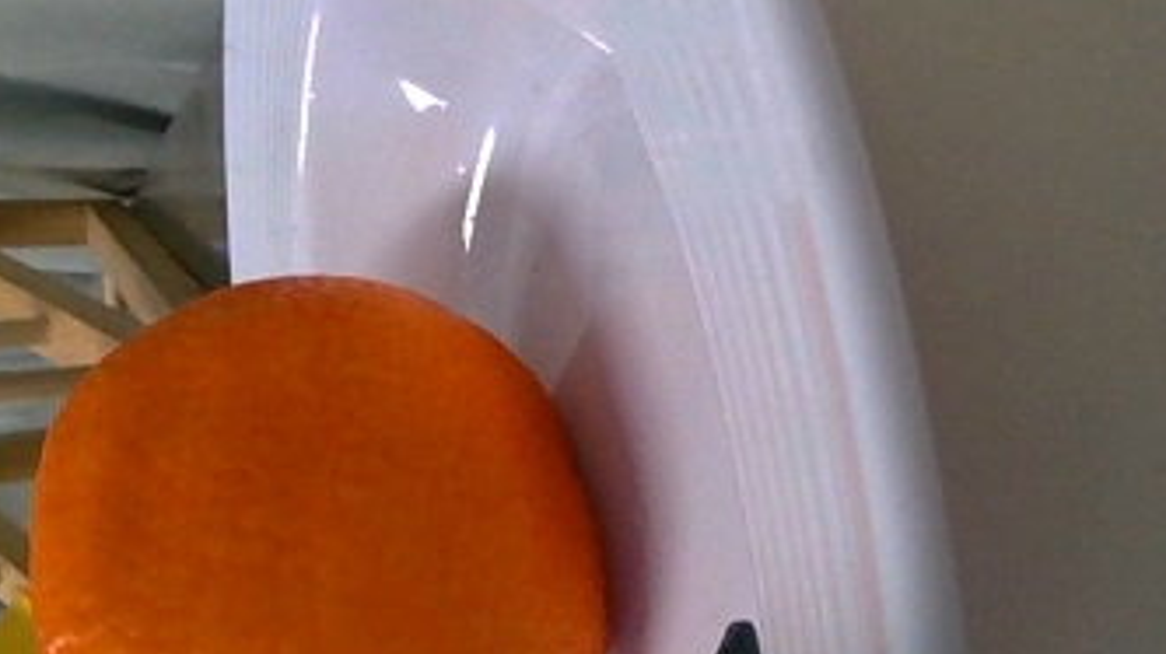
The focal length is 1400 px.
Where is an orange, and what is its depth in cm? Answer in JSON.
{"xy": [323, 592], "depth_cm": 14.1}
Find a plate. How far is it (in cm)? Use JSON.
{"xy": [533, 82], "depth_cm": 17.1}
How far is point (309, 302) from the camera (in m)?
0.157
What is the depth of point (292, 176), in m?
0.216
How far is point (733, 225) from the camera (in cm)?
7.6
